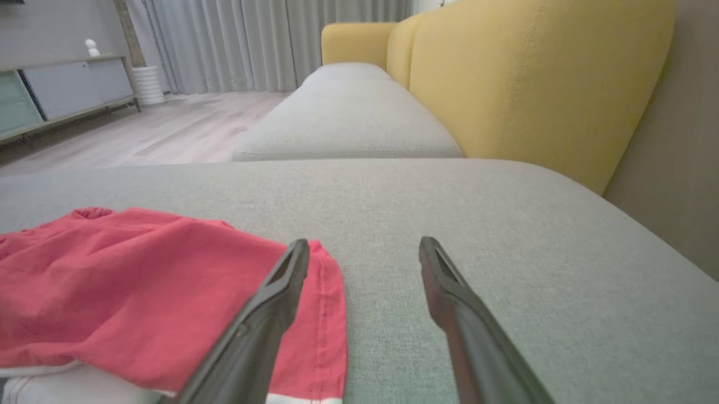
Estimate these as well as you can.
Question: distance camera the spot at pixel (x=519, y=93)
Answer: 51.4 cm.

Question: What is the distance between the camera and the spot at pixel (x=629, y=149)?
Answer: 56.2 cm.

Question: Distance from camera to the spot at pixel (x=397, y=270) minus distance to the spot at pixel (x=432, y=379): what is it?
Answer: 6.4 cm.

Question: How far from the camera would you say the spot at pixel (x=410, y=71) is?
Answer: 151.2 cm.

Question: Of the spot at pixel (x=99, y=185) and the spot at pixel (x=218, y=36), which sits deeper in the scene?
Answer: The spot at pixel (x=218, y=36).

